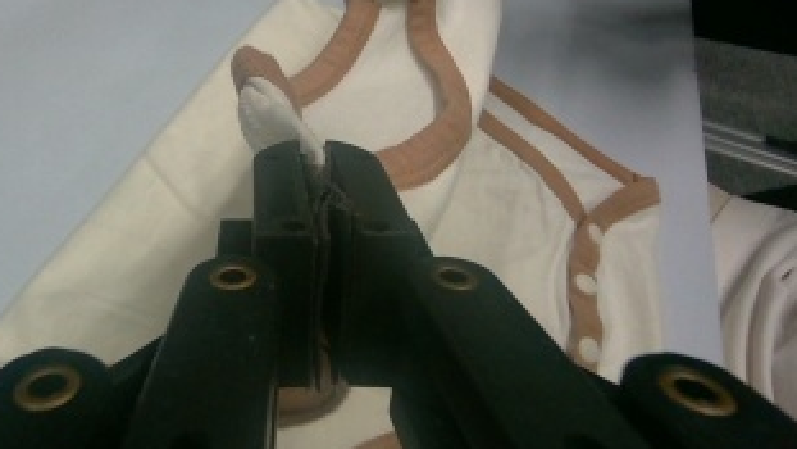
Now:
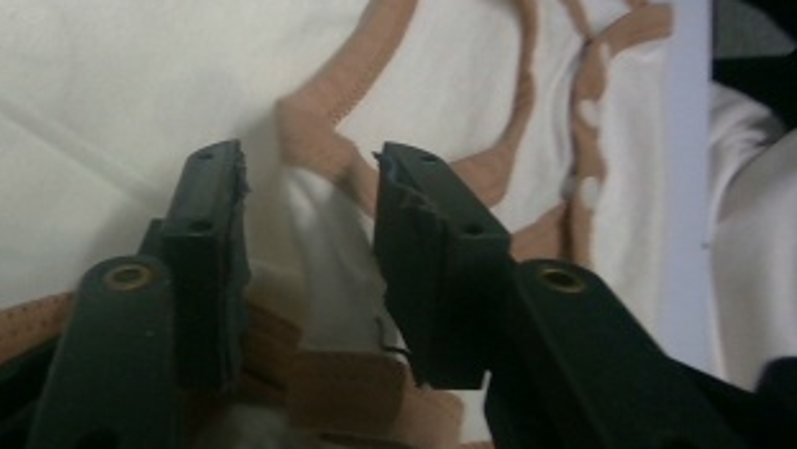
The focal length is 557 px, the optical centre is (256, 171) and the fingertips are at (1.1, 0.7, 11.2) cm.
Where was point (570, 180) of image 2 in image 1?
[570, 342]
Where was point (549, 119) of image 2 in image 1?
[552, 293]
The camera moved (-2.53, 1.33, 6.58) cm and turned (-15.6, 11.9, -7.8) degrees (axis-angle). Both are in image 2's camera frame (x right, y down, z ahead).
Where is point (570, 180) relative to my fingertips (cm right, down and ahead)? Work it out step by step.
In image 1: (570, 342)
Lens distortion: small
Corrected for the turn = (570, 342) rotated by (15.6, -11.9, 7.8) degrees = (408, 206)
Shift in x = 408 - 570 = -162 px
Pixels from centre = 408 - 256 = 152 px
Depth = (focal length × move right - pixels from centre × move ahead) / shift = (557 × (-2.53) - 152 × 6.58) / (-162) = (-1409.21 - 1000.16) / (-162) = -2409.37 / (-162) = 14.9 cm
Right of the camera = (x - centre x) × depth / focal length = (570 - 256) × 14.9 / 557 = 8.4 cm
Down from the camera = (y - centre y) × depth / focal length = (180 - 171) × 14.9 / 557 = 0.2 cm
Offset = (right, down, depth) - fingertips = (8.4, 0.2, 14.9) - (1.1, 0.7, 11.2) = (7.3, -0.5, 3.7) cm
Between the fingers? no
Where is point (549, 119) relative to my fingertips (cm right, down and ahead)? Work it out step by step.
In image 1: (552, 293)
Lens distortion: small
Corrected for the turn = (552, 293) rotated by (15.6, -11.9, 7.8) degrees = (404, 163)
Shift in x = 404 - 549 = -145 px
Pixels from centre = 404 - 256 = 148 px
Depth = (focal length × move right - pixels from centre × move ahead) / shift = (557 × (-2.53) - 148 × 6.58) / (-145) = (-1409.21 - 973.84) / (-145) = -2383.05 / (-145) = 16.4 cm
Right of the camera = (x - centre x) × depth / focal length = (549 - 256) × 16.4 / 557 = 8.6 cm
Down from the camera = (y - centre y) × depth / focal length = (119 - 171) × 16.4 / 557 = -1.5 cm
Offset = (right, down, depth) - fingertips = (8.6, -1.5, 16.4) - (1.1, 0.7, 11.2) = (7.5, -2.2, 5.2) cm
Between the fingers? no
